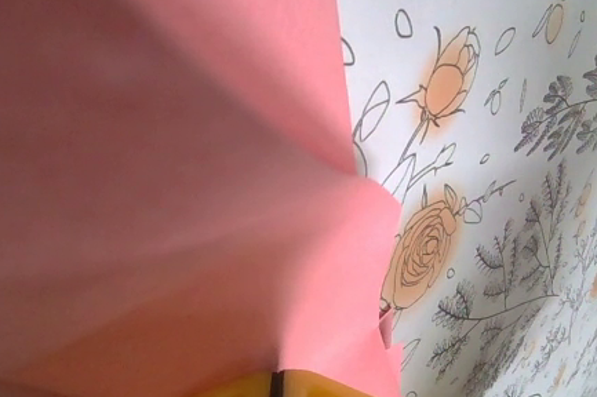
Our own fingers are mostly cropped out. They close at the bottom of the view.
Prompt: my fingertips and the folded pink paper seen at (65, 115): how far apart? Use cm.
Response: 6.3 centimetres

